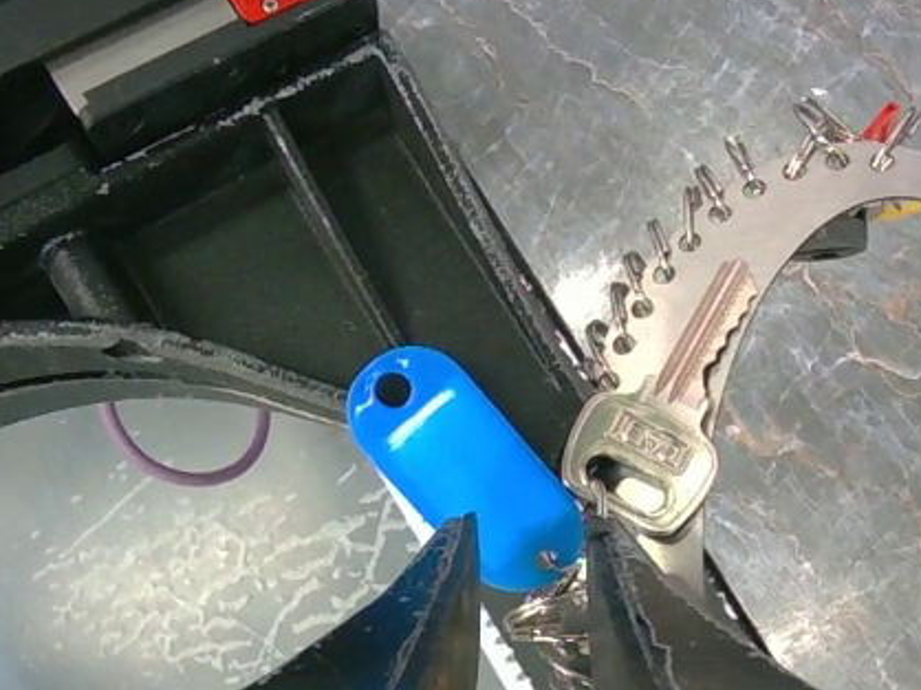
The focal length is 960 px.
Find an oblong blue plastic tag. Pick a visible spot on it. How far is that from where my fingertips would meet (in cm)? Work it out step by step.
Where the fingertips would meet: at (531, 536), depth ~ 15.0 cm
Oblong blue plastic tag: at (446, 448), depth ~ 15.9 cm
Ahead = object depth - fingertip depth = 15.9 - 15.0 = 0.9 cm
Right of the fingertips ~ -1.4 cm
Down from the fingertips ~ -1.3 cm
Distance = sqrt(ahead**2 + right**2 + down**2) = sqrt(0.9**2 + (-1.4)**2 + (-1.3)**2) = 2.1 cm
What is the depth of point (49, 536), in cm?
59.9
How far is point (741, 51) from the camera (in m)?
0.447
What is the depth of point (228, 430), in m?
0.550
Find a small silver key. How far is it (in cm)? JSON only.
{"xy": [640, 468], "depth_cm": 16.4}
